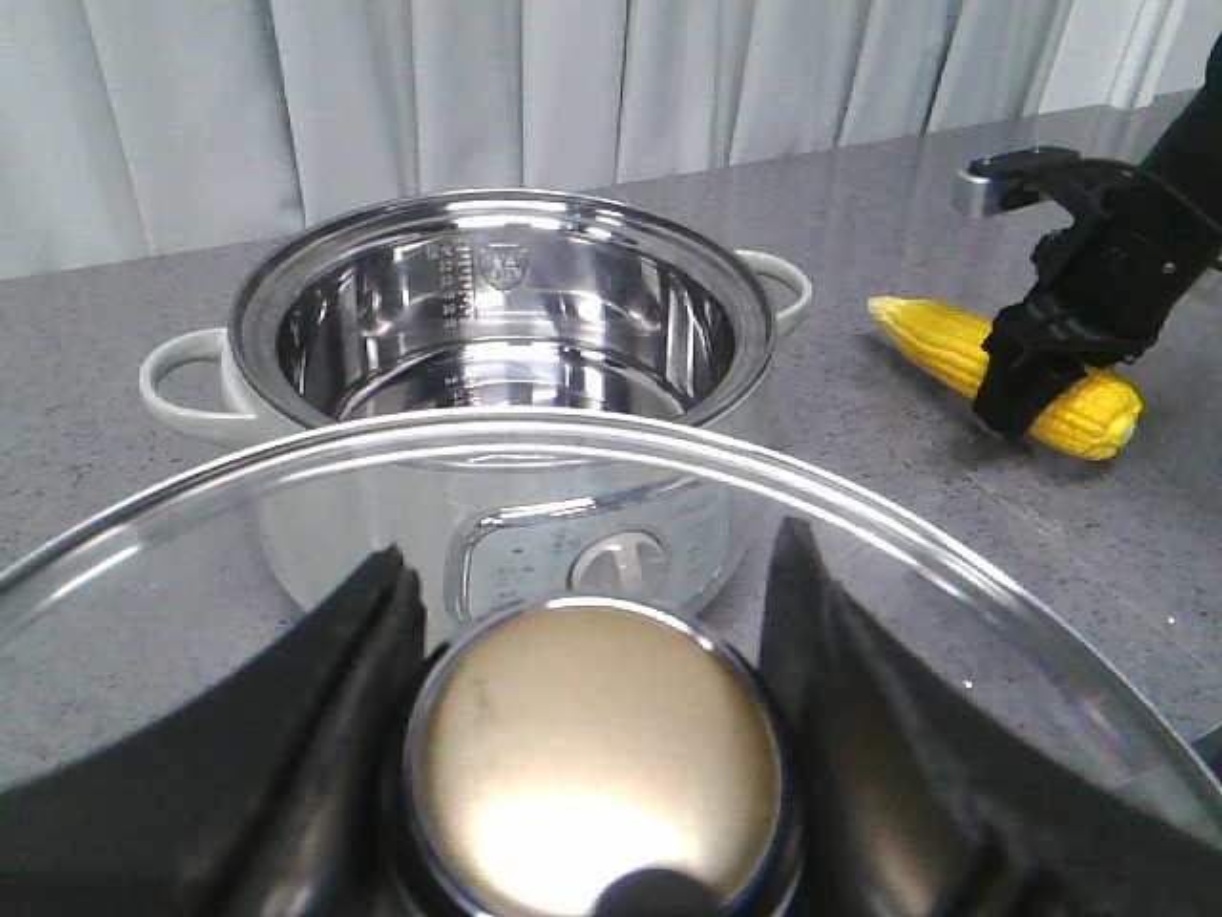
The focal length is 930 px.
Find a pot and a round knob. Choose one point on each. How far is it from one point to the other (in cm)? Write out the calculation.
Pot: pixel (464, 300), depth ≈ 51.0 cm
Round knob: pixel (621, 564), depth ≈ 32.6 cm
Difference in the image plane ≈ 14.2 cm
Depth difference = 51.0 − 32.6 = 18.4 cm
Total distance = √(difference in the image plane² + depth difference²) = √(14.2² + 18.4²) = 23.2 cm
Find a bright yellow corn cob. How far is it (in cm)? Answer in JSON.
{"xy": [1089, 421], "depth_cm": 51.0}
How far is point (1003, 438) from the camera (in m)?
0.57
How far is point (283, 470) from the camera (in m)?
0.18
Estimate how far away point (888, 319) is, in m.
0.62
